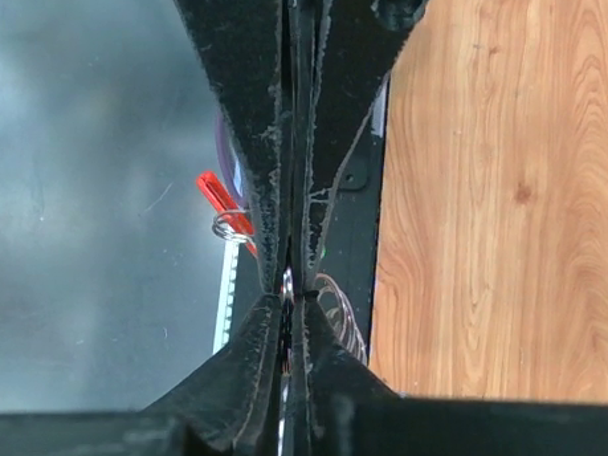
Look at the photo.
The camera sees the spot at column 572, row 53 at a depth of 492 mm.
The camera sees the spot at column 449, row 21 at a depth of 516 mm.
The camera sees the spot at column 179, row 273 at a depth of 503 mm.
The camera sees the spot at column 251, row 383 at a depth of 92 mm.
The camera sees the spot at column 9, row 122 at a depth of 567 mm.
The camera sees the spot at column 73, row 158 at a depth of 547 mm.
